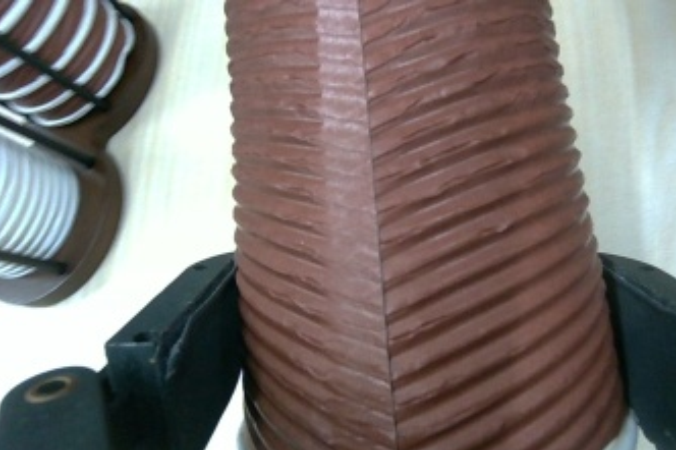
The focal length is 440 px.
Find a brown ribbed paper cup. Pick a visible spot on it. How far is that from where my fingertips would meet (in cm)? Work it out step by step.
Where the fingertips would meet: at (418, 274), depth ≈ 11.4 cm
Brown ribbed paper cup: at (432, 377), depth ≈ 5.9 cm
Forward = object depth − fingertip depth = 5.9 − 11.4 = -5.5 cm
Right of the fingertips ≈ -0.3 cm
Down from the fingertips ≈ 1.0 cm
Total distance = √(forward² + right² + down²) = √((-5.5)² + (-0.3)² + 1.0²) = 5.6 cm
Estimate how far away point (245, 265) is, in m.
0.074
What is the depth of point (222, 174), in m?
0.240
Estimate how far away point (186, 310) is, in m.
0.071
